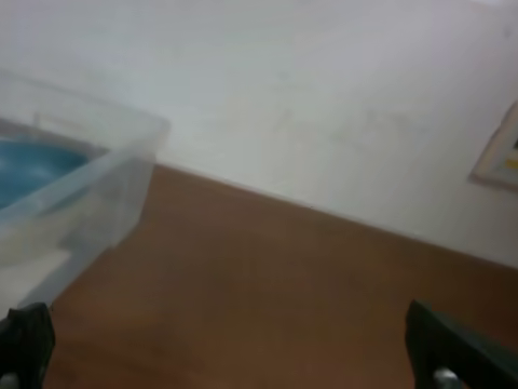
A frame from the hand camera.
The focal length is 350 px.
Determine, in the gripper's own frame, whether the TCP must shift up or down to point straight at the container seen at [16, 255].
You'd move down.

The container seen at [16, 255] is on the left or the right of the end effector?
The answer is left.

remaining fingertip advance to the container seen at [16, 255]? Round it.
The container seen at [16, 255]: 20 cm.

